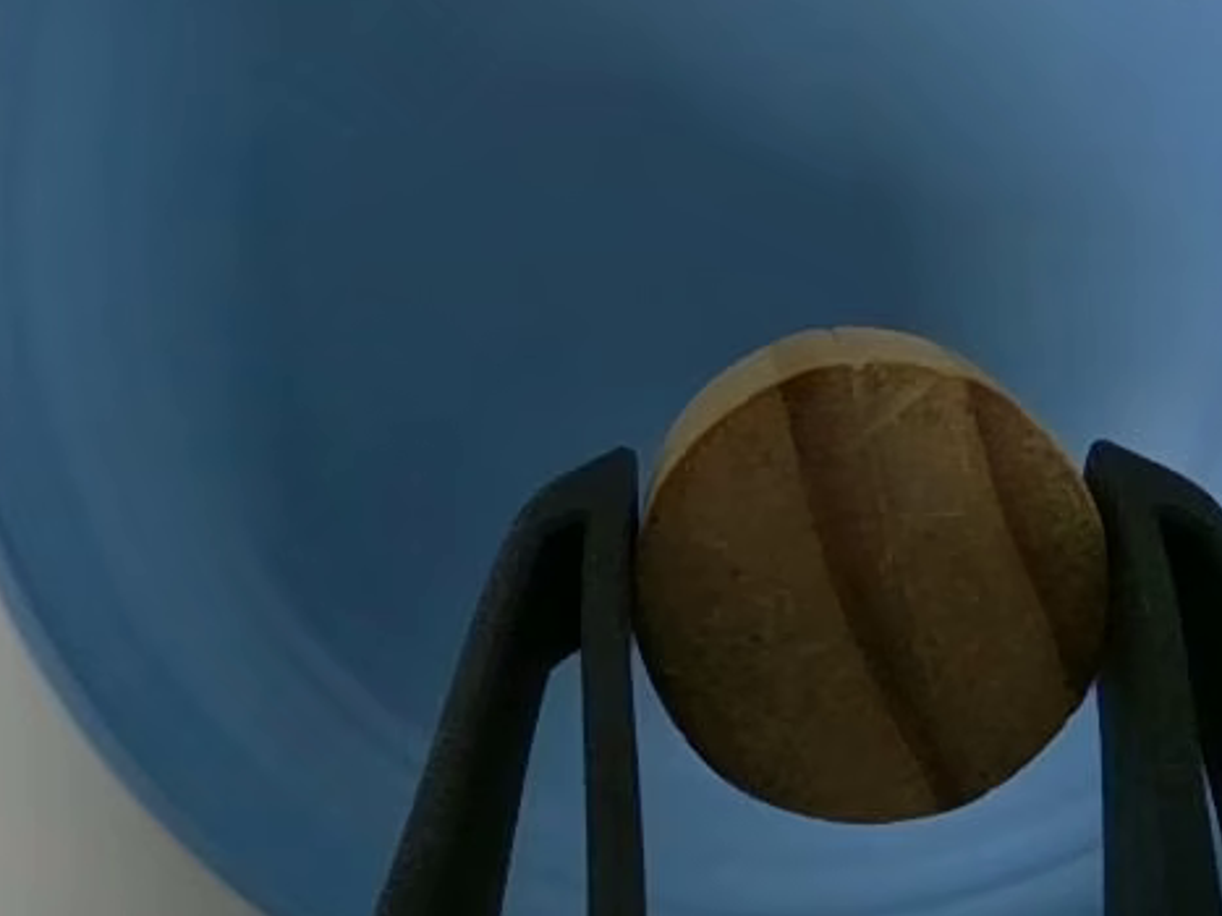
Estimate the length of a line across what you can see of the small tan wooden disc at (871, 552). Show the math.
True size ≈ 3.5 cm
Endpoints: (871, 331), (871, 823)
Apparent size = 823 - 331 = 492 px
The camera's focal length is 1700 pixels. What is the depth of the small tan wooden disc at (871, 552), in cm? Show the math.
Distance = focal length · true size / apparent size = 1700 · 3.5 / 492 = 12.1 cm
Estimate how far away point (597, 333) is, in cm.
21.7
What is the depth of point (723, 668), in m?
0.120
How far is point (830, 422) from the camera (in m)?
0.116
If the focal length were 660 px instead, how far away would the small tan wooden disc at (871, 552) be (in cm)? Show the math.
Distance = focal length · true size / apparent size = 660 · 3.5 / 492 = 4.7 cm
